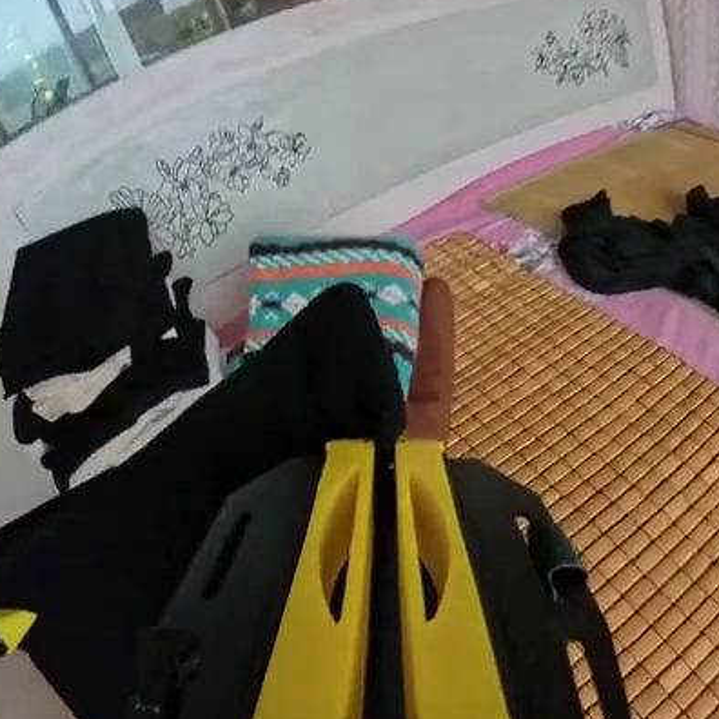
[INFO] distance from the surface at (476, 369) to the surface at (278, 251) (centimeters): 35.7
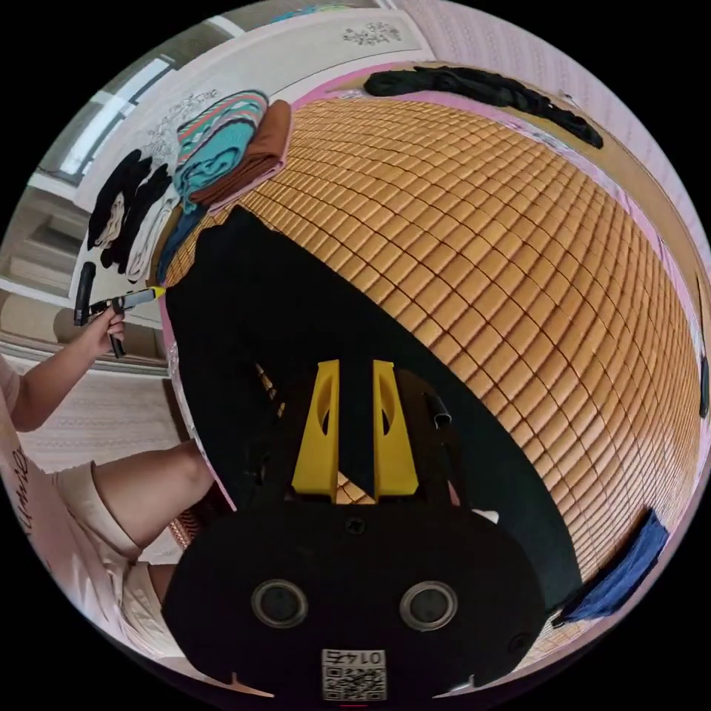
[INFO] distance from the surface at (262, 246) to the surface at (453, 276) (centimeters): 27.9
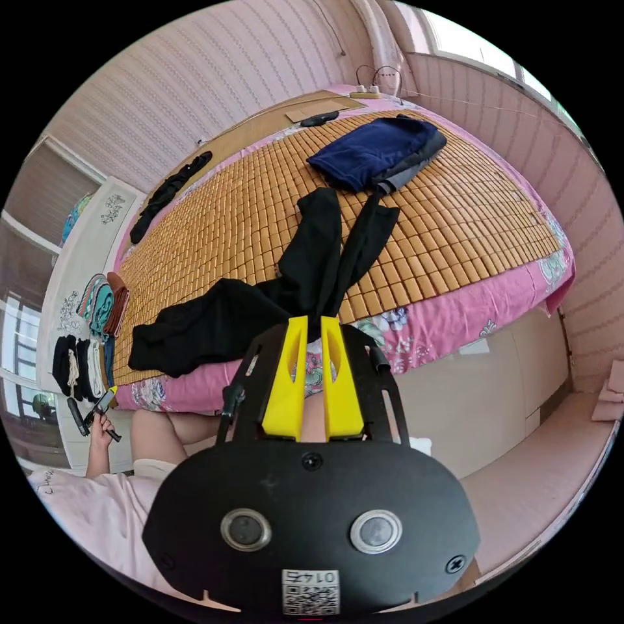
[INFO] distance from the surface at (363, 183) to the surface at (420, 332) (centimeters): 31.4
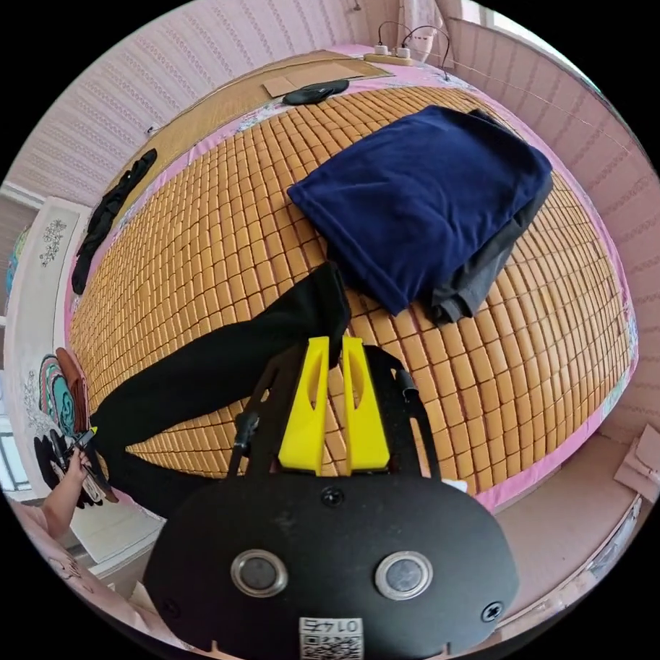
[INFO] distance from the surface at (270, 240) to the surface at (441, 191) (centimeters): 22.4
